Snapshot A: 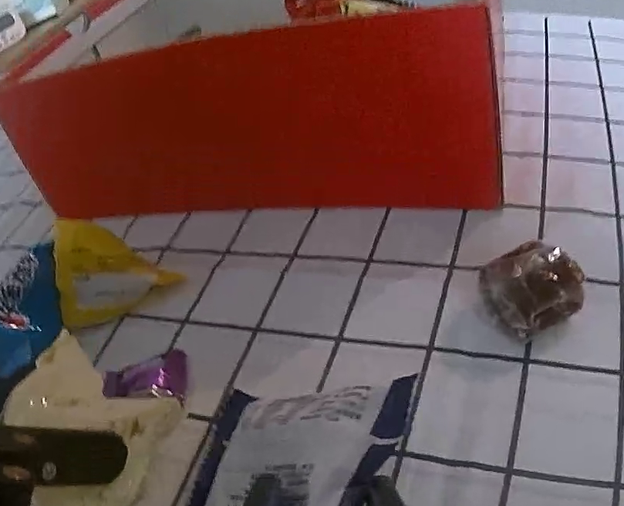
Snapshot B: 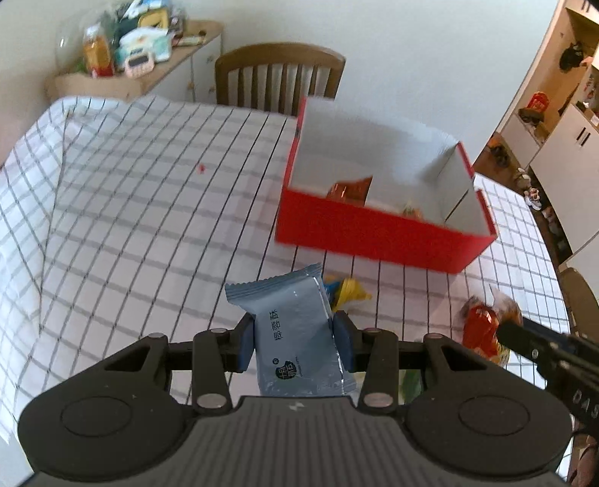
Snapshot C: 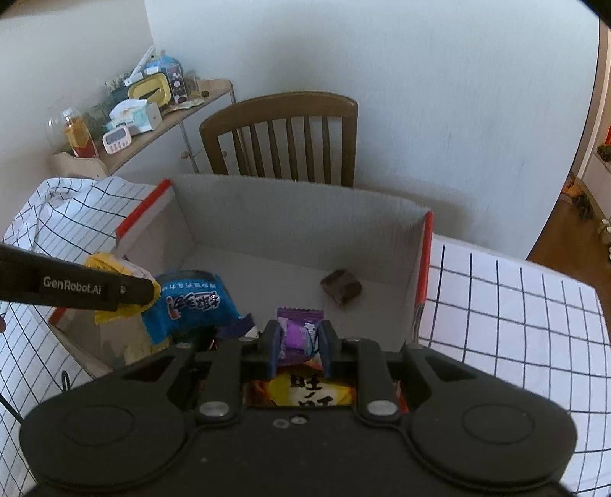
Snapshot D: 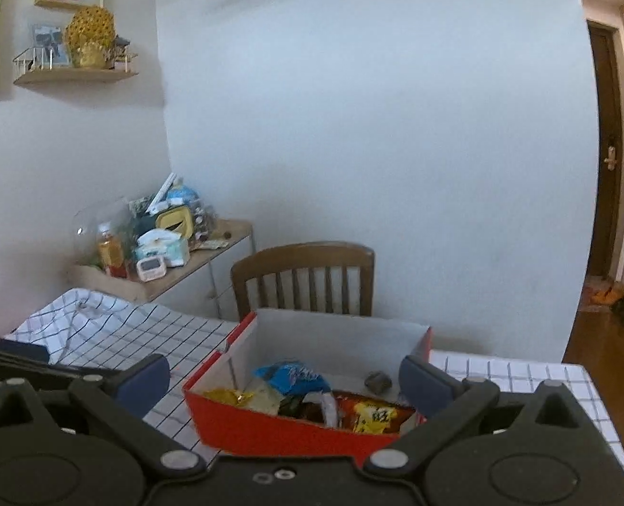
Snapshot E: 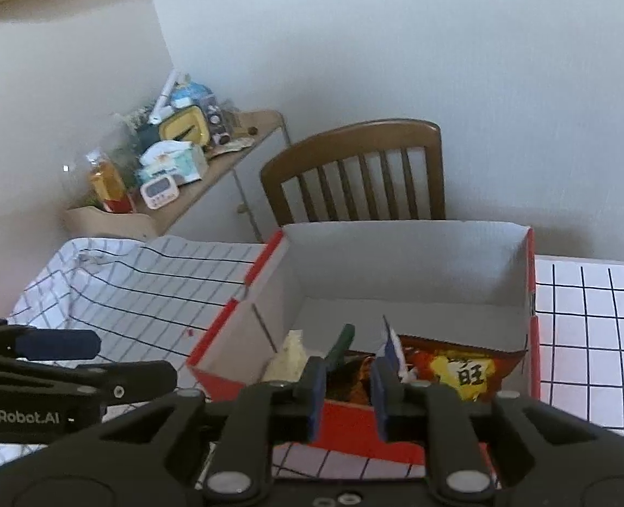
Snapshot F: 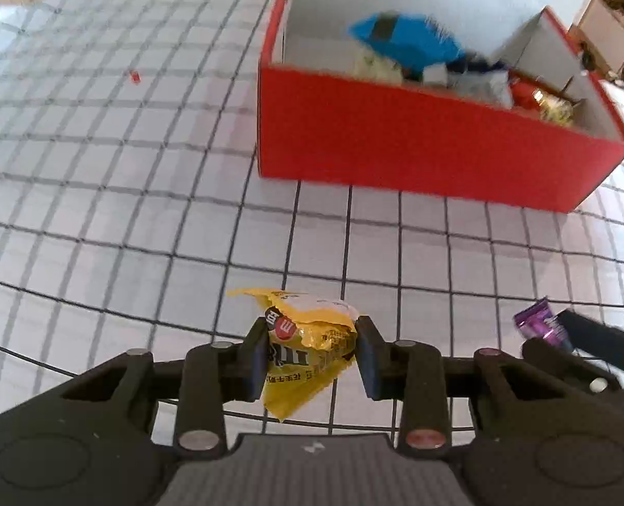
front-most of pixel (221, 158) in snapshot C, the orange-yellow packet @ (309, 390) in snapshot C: The orange-yellow packet @ (309, 390) in snapshot C
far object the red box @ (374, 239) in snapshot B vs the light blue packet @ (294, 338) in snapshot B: The red box
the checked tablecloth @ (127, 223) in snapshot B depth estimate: 35.2 cm
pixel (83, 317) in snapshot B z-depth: 26.8 cm
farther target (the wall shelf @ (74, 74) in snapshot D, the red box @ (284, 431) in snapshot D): The wall shelf
